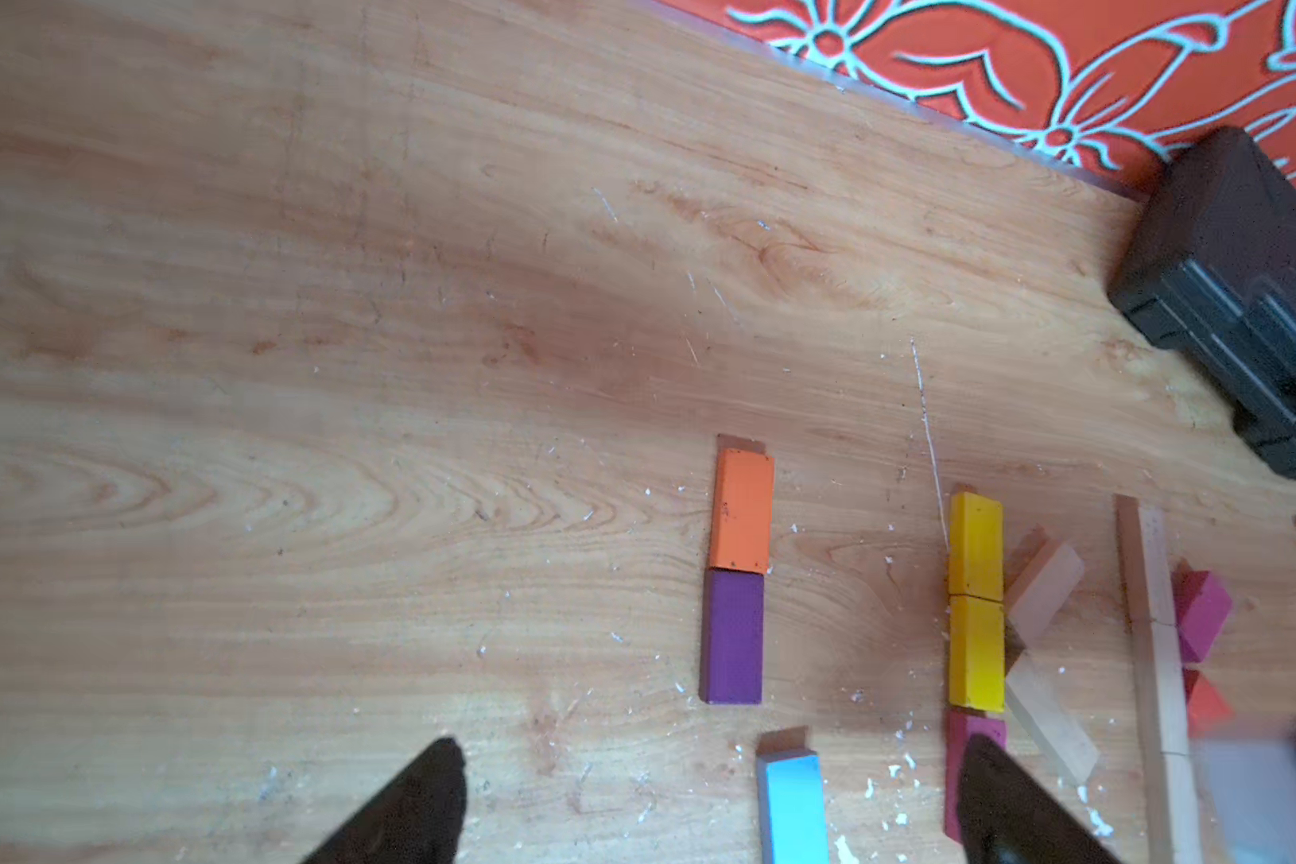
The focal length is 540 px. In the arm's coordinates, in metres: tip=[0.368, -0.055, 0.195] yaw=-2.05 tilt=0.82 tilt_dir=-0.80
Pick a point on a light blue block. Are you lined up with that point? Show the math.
Light blue block: pixel (793, 827)
Where the gripper would land if lowered straight down: (593, 684)
Gap right in the image: about 0.096 m
Gap up in the image: about -0.061 m
Image right, in the arm's axes = (cos(yaw), sin(yaw)) = (cos(-2.05), sin(-2.05)) = (-0.461, -0.887)
Image up, in the arm's axes = (-sin(yaw), cos(yaw)) = (0.887, -0.461)
Move = gap right * image right + gap up * image up = 0.096 * (-0.461, -0.887) + (-0.061) * (0.887, -0.461) = (-0.098, -0.057) m
New position = tip + move = (0.368, -0.055) + (-0.098, -0.057) = (0.270, -0.112) m
Length of the move = sqrt((-0.098)^2 + (-0.057)^2) = 0.113 m
Lined up (within 0.02 m)? 0.113 >= 0.02, so no
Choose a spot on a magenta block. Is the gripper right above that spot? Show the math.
Magenta block: pixel (1198, 610)
Where the gripper would land if lowered straight down: (593, 684)
Gap right in the image: about 0.416 m
Gap up in the image: about 0.037 m
Image right, in the arm's axes = (cos(yaw), sin(yaw)) = (cos(-2.05), sin(-2.05)) = (-0.461, -0.887)
Image up, in the arm's axes = (-sin(yaw), cos(yaw)) = (0.887, -0.461)
Move = gap right * image right + gap up * image up = 0.416 * (-0.461, -0.887) + 0.037 * (0.887, -0.461) = (-0.159, -0.386) m
New position = tip + move = (0.368, -0.055) + (-0.159, -0.386) = (0.209, -0.441) m
Length of the move = sqrt((-0.159)^2 + (-0.386)^2) = 0.417 m
Lined up (within 0.02 m)? 0.417 >= 0.02, so no
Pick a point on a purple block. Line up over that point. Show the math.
Purple block: pixel (734, 635)
Where the gripper would land if lowered straight down: (593, 684)
Gap right in the image: about 0.066 m
Gap up in the image: about 0.021 m
Image right, in the arm's axes = (cos(yaw), sin(yaw)) = (cos(-2.05), sin(-2.05)) = (-0.461, -0.887)
Image up, in the arm's axes = (-sin(yaw), cos(yaw)) = (0.887, -0.461)
Move = gap right * image right + gap up * image up = 0.066 * (-0.461, -0.887) + 0.021 * (0.887, -0.461) = (-0.012, -0.068) m
New position = tip + move = (0.368, -0.055) + (-0.012, -0.068) = (0.356, -0.123) m
Length of the move = sqrt((-0.012)^2 + (-0.068)^2) = 0.069 m
Already lined up (within 0.02 m)? 0.069 >= 0.02, so no
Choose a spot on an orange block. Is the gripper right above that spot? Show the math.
Orange block: pixel (742, 510)
Where the gripper would land if lowered straight down: (593, 684)
Gap right in the image: about 0.071 m
Gap up in the image: about 0.081 m
Image right, in the arm's axes = (cos(yaw), sin(yaw)) = (cos(-2.05), sin(-2.05)) = (-0.461, -0.887)
Image up, in the arm's axes = (-sin(yaw), cos(yaw)) = (0.887, -0.461)
Move = gap right * image right + gap up * image up = 0.071 * (-0.461, -0.887) + 0.081 * (0.887, -0.461) = (0.039, -0.100) m
New position = tip + move = (0.368, -0.055) + (0.039, -0.100) = (0.407, -0.155) m
Length of the move = sqrt(0.039^2 + (-0.100)^2) = 0.107 m
Lined up (within 0.02 m)? 0.107 >= 0.02, so no
